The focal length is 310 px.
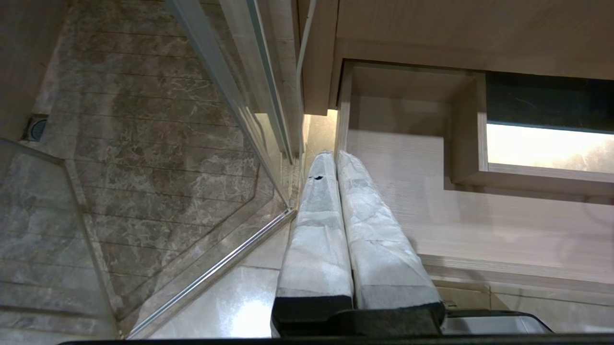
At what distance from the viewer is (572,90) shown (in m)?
0.76

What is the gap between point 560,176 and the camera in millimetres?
573

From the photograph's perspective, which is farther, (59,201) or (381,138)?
(59,201)

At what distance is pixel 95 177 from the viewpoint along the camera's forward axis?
2.980 feet

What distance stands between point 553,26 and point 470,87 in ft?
0.62

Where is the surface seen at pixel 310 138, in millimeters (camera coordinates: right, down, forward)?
(12, -118, 963)

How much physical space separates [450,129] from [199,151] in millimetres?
684

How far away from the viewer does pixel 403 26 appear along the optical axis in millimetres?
461

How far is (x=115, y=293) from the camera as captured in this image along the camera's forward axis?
32.73 inches

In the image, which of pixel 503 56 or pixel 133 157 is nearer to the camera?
pixel 503 56

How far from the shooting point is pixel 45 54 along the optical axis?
3.293 ft

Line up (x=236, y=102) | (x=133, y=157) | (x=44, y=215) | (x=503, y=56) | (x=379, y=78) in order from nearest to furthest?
(x=236, y=102), (x=503, y=56), (x=379, y=78), (x=44, y=215), (x=133, y=157)

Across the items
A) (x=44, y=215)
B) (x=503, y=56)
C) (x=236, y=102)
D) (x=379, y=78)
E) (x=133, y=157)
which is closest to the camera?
(x=236, y=102)

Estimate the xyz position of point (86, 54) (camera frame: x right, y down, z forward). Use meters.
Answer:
(-0.717, -0.398, 1.013)

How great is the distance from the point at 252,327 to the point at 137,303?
0.31 m

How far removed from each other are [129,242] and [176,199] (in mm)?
170

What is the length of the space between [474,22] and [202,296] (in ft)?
2.81

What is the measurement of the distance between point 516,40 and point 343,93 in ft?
0.94

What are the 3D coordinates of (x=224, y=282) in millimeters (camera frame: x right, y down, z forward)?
(-224, 291, 852)

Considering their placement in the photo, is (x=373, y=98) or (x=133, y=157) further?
(x=133, y=157)

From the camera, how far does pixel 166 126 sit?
3.120ft

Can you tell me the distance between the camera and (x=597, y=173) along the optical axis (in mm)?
574

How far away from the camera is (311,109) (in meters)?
0.74
